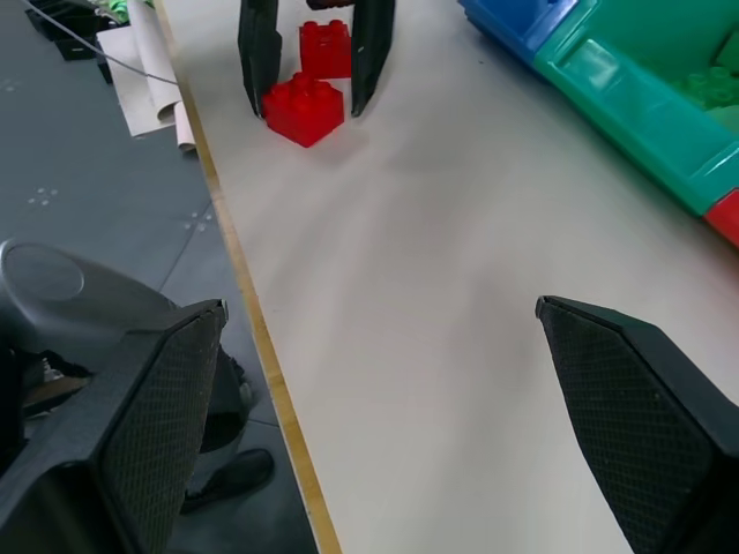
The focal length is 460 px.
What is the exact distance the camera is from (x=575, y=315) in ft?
0.290

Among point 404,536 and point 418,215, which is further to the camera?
point 418,215

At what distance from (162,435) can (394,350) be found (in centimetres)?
11.3

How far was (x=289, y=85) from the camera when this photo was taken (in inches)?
9.70

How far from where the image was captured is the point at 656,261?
0.194m

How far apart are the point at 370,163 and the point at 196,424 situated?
17.9 cm

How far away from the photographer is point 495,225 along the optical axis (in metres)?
0.210

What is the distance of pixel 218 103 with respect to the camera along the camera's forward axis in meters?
0.267

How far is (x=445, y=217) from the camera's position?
214 millimetres

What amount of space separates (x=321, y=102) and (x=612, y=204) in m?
0.154

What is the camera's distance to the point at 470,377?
0.166m

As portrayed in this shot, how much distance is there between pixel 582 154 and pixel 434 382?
0.153m

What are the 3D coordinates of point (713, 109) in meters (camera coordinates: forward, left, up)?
(0.229, -0.177, 0.084)

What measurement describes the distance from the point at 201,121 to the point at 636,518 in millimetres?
261

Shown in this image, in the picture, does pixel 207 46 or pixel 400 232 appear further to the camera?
pixel 207 46

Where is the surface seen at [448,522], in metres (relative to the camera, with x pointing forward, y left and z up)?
(0.138, -0.026, -0.075)

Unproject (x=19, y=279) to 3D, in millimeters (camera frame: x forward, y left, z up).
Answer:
(311, 237, -4)

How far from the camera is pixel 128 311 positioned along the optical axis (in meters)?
0.375

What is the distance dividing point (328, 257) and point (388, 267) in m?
0.027

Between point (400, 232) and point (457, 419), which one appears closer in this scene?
point (457, 419)

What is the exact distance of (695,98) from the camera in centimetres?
23.3

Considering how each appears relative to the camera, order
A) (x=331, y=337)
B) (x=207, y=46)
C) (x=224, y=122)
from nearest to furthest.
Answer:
(x=331, y=337) < (x=224, y=122) < (x=207, y=46)

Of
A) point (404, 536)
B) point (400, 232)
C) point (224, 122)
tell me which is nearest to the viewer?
point (404, 536)
